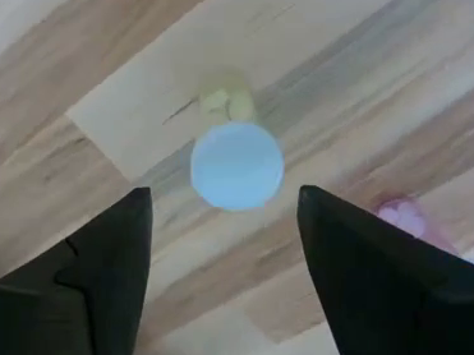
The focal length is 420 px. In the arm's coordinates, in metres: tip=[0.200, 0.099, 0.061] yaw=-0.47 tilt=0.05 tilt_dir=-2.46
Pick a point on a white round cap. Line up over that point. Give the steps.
White round cap: at (249, 157)
Spot straight below the gripper: (222, 182)
Gap right in the image ≈ 0.007 m
Gap up in the image ≈ 0.008 m
Image right, in the arm's axes = (cos(yaw), sin(yaw)) = (cos(-0.47), sin(-0.47)) = (0.892, -0.453)
Image up, in the arm's axes = (-sin(yaw), cos(yaw)) = (0.453, 0.892)
Move = gap right · image right + gap up · image up = 0.007 · (0.892, -0.453) + 0.008 · (0.453, 0.892) = (0.010, 0.004) m
Target = tip + move = (0.200, 0.099) + (0.010, 0.004) = (0.210, 0.103) m
Distance to move = √(0.010² + 0.004²) = 0.011 m
Lined up already (within 0.02 m)? 0.011 < 0.02, so yes
